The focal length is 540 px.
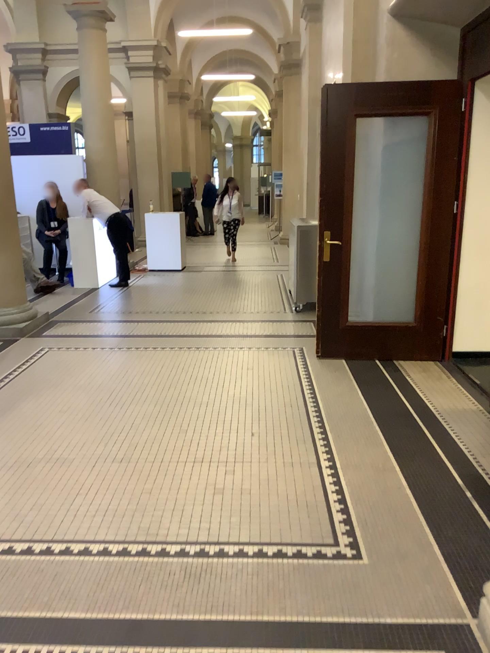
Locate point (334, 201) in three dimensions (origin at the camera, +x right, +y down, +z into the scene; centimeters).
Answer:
(71, -93, 427)

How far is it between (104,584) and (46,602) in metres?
0.21

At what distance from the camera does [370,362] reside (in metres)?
4.45

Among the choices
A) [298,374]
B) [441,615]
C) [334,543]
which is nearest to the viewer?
[441,615]

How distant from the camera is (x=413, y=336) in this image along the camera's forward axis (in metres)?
4.56

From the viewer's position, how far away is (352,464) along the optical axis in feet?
9.38

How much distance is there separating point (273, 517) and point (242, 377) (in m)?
1.81

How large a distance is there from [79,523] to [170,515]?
0.40m

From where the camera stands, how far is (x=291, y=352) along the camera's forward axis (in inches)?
187

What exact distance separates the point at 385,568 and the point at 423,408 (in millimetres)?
1612

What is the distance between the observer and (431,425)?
10.7 ft

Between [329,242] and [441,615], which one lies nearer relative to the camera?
[441,615]

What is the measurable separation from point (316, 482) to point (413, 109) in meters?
3.00

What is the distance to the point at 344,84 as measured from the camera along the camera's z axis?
428 centimetres

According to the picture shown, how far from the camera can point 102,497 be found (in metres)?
2.58

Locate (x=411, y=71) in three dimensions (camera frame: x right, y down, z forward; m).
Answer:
(1.30, -1.94, 4.23)

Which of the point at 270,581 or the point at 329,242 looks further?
the point at 329,242

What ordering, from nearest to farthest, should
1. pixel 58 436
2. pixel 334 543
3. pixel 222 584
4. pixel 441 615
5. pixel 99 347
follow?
pixel 441 615 → pixel 222 584 → pixel 334 543 → pixel 58 436 → pixel 99 347

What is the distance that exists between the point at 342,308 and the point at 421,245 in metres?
0.84

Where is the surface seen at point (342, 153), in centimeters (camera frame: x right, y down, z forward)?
(76, -128, 418)

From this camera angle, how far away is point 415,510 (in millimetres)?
2465

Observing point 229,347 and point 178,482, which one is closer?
point 178,482

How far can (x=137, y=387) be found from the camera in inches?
155
